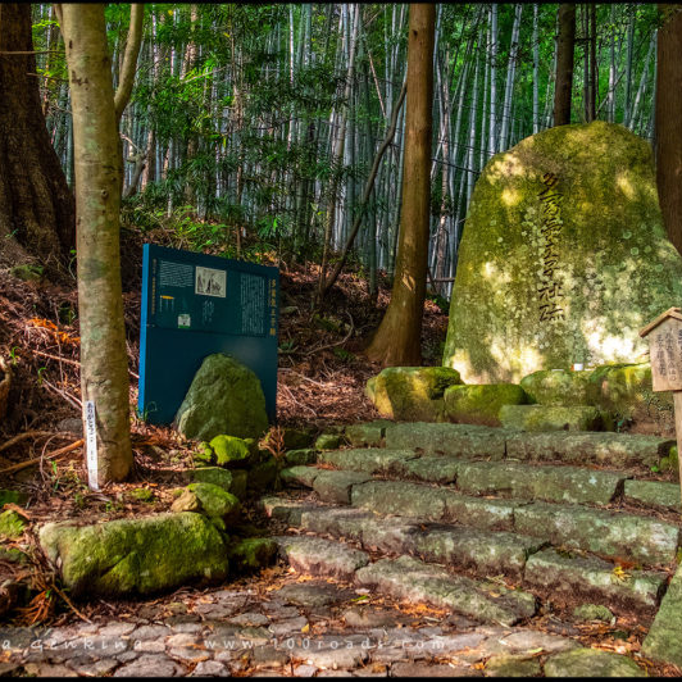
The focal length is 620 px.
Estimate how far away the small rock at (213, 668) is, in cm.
207.4
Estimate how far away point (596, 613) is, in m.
2.44
